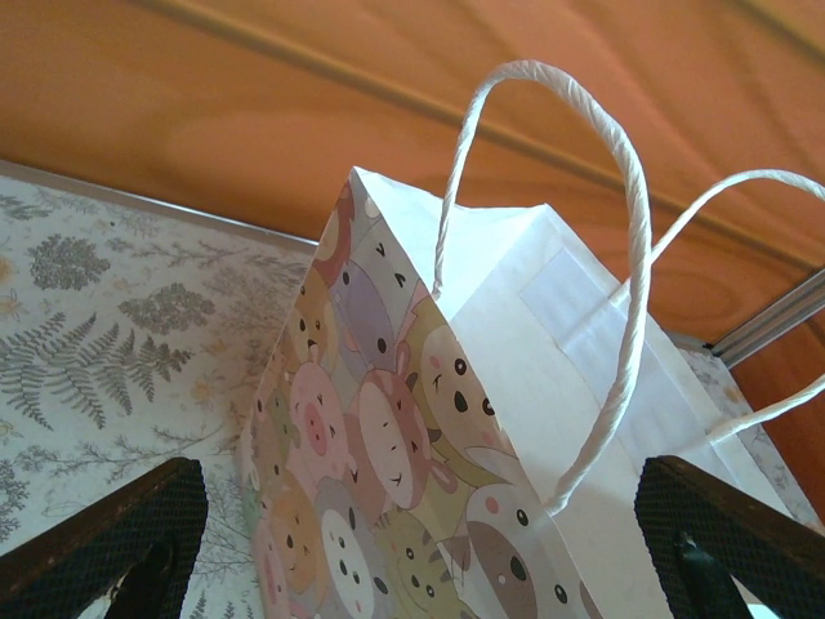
For this image, determine the depth of the bag handle seen at 554,78.
=> 0.107 m
Is the gripper to the left of the bag handle seen at 554,78 in the image? Reply YES or NO.
=> YES
What is the vertical displacement of the bag handle seen at 554,78 from the gripper axis in the tool frame?
=> 0.069 m up
